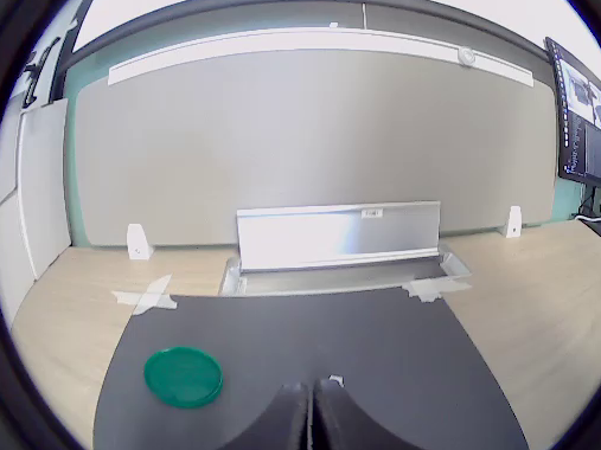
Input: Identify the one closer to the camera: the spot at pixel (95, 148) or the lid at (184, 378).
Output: lid at (184, 378)
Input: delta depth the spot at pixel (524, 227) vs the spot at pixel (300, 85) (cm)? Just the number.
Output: 9.0
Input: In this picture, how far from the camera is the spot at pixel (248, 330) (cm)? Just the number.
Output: 35.6
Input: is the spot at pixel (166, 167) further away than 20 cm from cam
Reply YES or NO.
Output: YES.
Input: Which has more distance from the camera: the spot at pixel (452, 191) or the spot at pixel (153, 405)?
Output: spot at pixel (452, 191)
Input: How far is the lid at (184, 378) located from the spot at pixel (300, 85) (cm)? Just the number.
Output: 42.3
